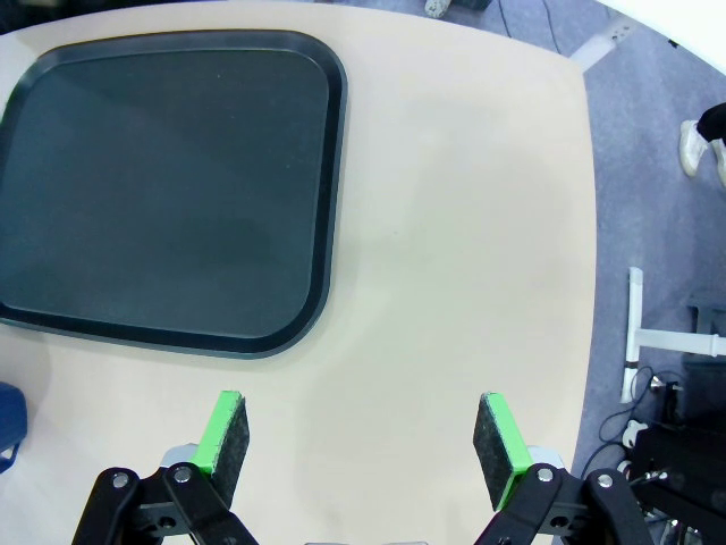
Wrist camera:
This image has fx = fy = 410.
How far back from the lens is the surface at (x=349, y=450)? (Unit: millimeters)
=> 305 millimeters
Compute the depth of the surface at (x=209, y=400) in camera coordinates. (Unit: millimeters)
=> 294 millimeters
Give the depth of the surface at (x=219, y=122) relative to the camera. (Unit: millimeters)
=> 300 millimeters
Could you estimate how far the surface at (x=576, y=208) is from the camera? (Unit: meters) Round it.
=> 0.34 meters
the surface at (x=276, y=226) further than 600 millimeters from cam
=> no
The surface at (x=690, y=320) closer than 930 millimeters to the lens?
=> no
